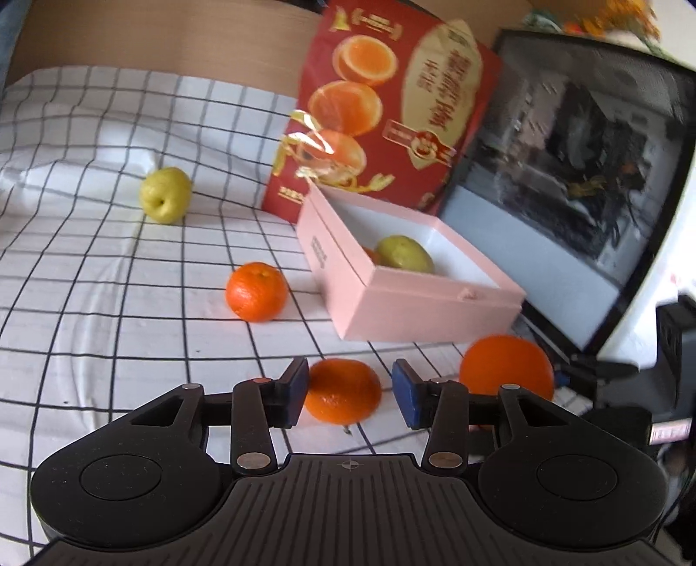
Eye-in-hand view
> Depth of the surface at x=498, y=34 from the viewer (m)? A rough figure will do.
0.37 m.
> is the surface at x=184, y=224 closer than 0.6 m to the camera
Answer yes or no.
Yes.
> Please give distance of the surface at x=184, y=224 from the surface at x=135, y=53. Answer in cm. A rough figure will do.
26 cm.
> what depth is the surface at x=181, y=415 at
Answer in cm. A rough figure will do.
7 cm.
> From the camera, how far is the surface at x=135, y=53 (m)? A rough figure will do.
0.27 m.
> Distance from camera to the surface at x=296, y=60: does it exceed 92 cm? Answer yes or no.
No.
